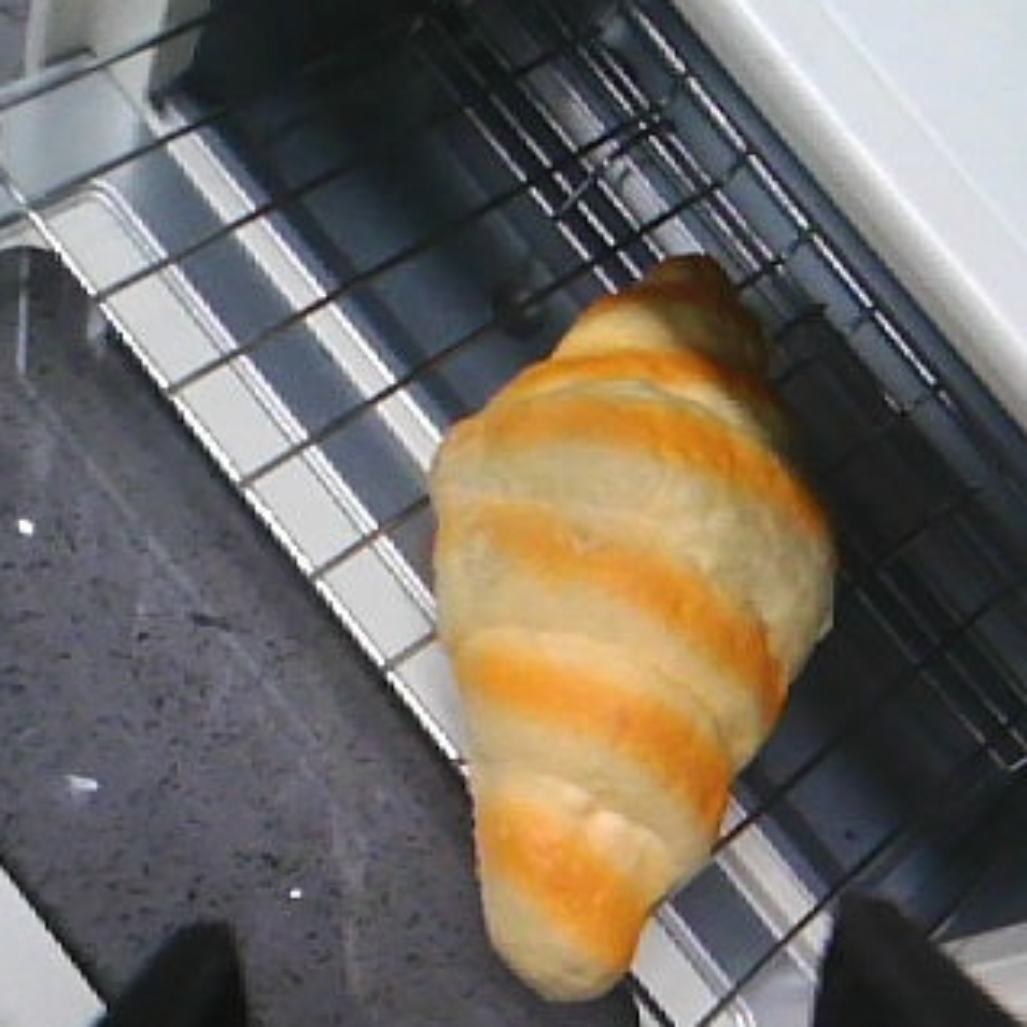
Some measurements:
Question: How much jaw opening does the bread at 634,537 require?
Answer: 7.3 centimeters.

